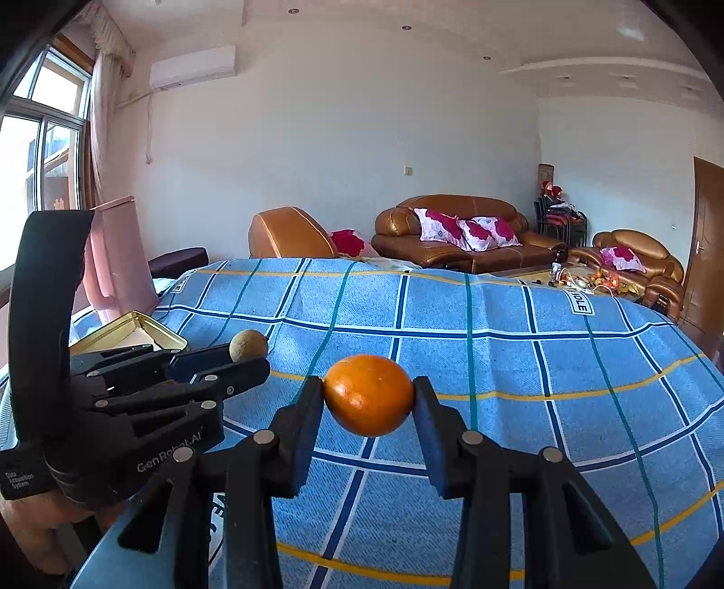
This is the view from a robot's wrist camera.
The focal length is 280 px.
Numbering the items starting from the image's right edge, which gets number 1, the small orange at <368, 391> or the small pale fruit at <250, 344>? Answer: The small orange.
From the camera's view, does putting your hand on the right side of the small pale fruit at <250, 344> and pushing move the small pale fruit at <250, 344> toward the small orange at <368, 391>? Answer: No.
